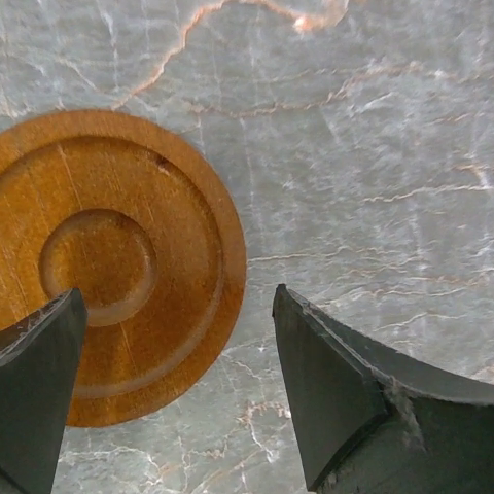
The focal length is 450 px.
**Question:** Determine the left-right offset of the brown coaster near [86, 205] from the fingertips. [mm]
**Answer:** left: 32

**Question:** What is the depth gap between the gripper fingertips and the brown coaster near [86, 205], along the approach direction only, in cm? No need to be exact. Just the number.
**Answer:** 3

